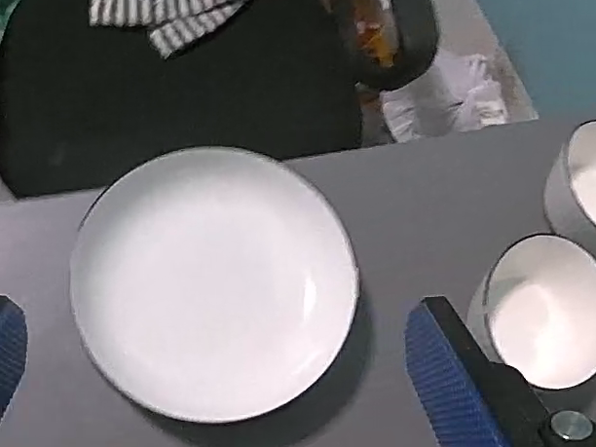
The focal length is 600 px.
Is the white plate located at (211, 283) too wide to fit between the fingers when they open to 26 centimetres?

no

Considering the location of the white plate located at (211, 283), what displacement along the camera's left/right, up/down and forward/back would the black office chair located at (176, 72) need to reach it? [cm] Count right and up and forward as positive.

(4.7, -18.7, -38.5)

